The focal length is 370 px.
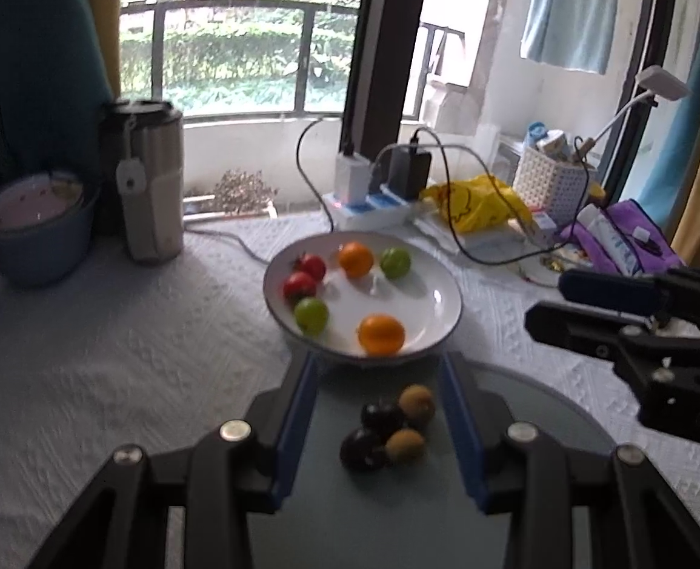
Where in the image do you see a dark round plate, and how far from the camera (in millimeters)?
[378,515], 192 millimeters

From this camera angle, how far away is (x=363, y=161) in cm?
43.5

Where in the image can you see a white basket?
[551, 182]

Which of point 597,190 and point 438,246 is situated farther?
point 597,190

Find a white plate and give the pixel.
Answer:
[442,303]

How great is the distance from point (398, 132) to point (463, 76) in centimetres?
182.0

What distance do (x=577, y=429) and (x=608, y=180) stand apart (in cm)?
95.3

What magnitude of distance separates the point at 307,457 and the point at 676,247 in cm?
107.1

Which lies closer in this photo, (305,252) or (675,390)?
(675,390)

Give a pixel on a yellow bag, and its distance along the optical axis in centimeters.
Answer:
(475, 203), 42.3 centimeters

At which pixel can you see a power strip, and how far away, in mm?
[372, 203], 468 mm

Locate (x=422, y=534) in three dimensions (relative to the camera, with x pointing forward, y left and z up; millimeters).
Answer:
(182, -40, -150)

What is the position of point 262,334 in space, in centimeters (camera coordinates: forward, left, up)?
(30.6, 7.4, -4.3)

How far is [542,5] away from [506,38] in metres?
0.585

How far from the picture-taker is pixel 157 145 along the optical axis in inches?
11.22

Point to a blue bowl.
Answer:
(33, 236)

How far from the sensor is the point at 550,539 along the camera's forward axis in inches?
1.81

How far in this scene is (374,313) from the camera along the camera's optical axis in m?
0.336

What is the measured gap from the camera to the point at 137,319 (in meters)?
0.295

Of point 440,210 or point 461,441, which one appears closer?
point 461,441

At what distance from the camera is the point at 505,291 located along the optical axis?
38.9 centimetres

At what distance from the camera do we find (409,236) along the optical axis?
1.526ft

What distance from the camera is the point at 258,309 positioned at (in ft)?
1.082
